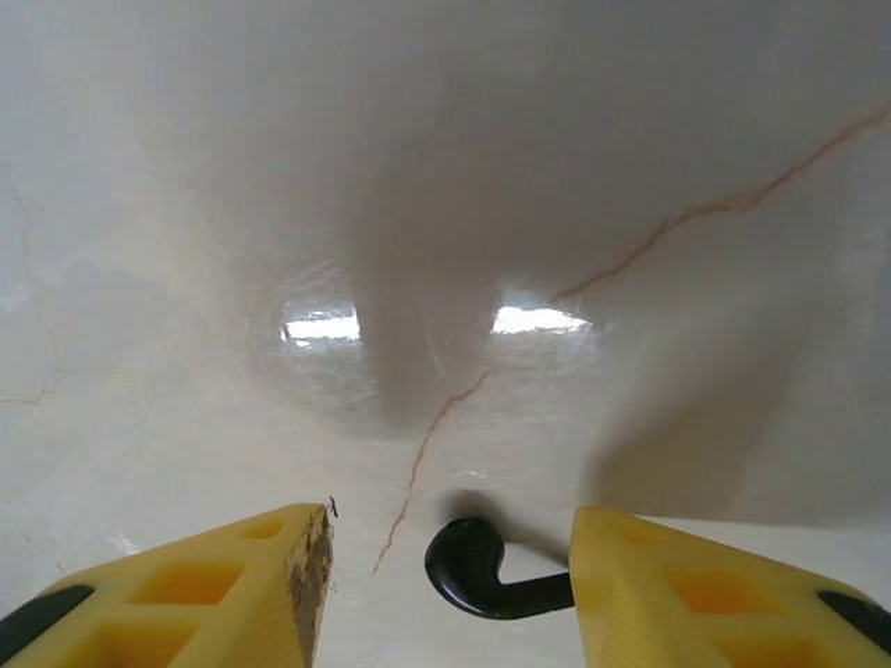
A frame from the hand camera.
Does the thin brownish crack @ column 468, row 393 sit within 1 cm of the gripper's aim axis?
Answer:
no
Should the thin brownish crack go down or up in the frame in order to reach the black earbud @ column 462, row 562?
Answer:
down
